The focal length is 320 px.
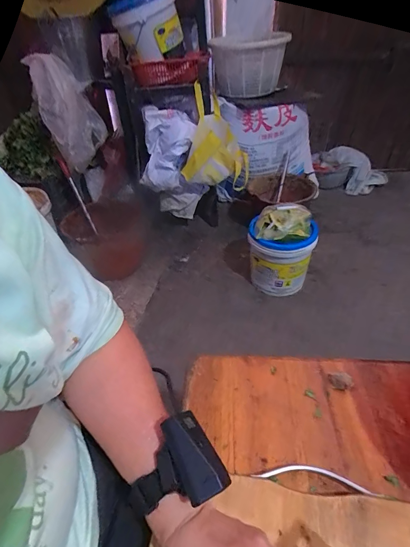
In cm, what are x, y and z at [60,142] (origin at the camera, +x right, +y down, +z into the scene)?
(-52.6, -47.8, 115.5)

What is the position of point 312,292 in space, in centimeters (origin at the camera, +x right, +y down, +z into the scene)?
(43.8, 7.9, 129.3)

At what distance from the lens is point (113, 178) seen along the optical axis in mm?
1477

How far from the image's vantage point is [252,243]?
1.161 m

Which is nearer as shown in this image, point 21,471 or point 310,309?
point 21,471

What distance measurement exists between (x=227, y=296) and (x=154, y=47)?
34.90 inches

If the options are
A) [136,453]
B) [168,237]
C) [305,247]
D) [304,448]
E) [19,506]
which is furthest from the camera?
[168,237]

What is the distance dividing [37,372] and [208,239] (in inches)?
54.24

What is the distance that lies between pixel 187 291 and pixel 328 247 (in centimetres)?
68.1

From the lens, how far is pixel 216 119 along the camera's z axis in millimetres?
1232

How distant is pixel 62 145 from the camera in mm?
1156

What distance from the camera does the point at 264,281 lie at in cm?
121.9

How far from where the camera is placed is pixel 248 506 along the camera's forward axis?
12.04 inches

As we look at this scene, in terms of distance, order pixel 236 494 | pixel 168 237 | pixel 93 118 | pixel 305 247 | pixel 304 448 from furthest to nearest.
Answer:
1. pixel 168 237
2. pixel 93 118
3. pixel 305 247
4. pixel 304 448
5. pixel 236 494

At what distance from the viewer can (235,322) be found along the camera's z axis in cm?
118.8

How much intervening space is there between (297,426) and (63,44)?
134.3 cm

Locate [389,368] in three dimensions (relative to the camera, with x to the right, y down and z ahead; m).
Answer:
(0.249, 0.128, 0.429)

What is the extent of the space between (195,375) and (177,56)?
3.688 feet

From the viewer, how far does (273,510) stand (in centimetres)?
30.3

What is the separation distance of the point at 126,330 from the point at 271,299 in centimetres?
94.9

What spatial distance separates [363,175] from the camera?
5.878 feet

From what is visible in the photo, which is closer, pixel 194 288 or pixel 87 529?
pixel 87 529
